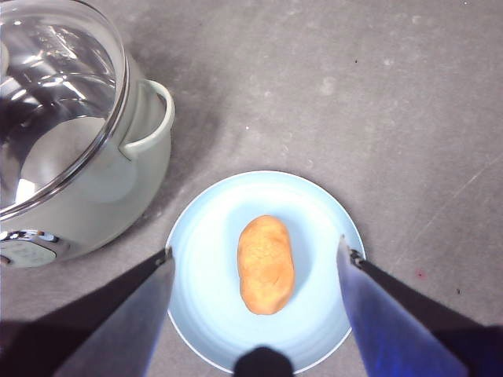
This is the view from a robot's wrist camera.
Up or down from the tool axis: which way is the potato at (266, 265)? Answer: down
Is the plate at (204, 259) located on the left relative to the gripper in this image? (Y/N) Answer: Y
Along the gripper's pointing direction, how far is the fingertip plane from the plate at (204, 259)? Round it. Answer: 20cm
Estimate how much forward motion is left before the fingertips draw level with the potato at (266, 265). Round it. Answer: 15cm
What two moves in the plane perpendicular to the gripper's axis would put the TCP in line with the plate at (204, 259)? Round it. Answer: 5cm to the left and 13cm down
